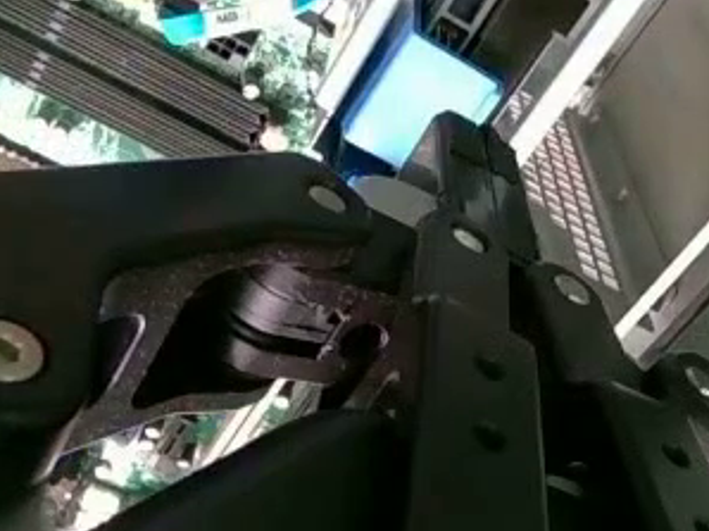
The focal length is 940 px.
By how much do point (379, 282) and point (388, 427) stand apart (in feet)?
0.090

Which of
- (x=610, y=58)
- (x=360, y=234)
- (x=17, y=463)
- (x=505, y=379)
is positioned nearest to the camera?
(x=17, y=463)

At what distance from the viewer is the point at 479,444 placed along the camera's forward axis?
0.082m

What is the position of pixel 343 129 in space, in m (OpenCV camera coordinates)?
(-0.002, -0.028, 0.194)

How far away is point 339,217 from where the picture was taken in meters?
0.113

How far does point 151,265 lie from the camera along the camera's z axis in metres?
0.092

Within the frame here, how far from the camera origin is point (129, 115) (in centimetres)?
33.6

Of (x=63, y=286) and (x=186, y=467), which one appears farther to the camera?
(x=186, y=467)

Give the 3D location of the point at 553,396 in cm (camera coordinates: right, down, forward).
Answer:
(2.4, 1.6, 11.3)

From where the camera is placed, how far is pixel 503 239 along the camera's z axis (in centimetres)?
13.3

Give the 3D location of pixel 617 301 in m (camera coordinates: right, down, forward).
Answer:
(0.063, 0.009, 0.223)

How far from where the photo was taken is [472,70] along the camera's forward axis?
7.05 inches

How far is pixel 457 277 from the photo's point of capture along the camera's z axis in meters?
0.110

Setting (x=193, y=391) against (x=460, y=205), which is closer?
(x=193, y=391)

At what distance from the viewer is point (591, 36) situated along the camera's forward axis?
0.177 m

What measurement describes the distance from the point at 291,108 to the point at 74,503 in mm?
214

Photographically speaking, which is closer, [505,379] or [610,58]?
[505,379]

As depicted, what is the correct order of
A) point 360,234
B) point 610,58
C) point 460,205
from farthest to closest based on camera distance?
point 610,58 → point 460,205 → point 360,234

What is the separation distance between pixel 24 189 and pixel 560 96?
12.1cm

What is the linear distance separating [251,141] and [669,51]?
146mm

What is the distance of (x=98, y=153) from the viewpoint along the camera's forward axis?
0.353 m

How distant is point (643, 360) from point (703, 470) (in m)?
0.107
